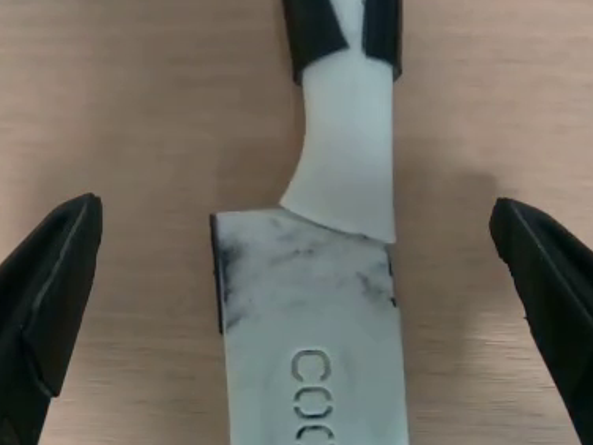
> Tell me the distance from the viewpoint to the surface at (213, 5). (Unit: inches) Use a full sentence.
The range from the camera to the surface at (213, 5) is 5.4 inches.
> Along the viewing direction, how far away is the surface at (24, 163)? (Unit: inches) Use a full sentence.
The depth of the surface at (24, 163) is 5.2 inches.
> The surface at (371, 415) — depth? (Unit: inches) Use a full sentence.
The camera is separated from the surface at (371, 415) by 4.3 inches.
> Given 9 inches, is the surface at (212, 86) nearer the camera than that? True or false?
True.
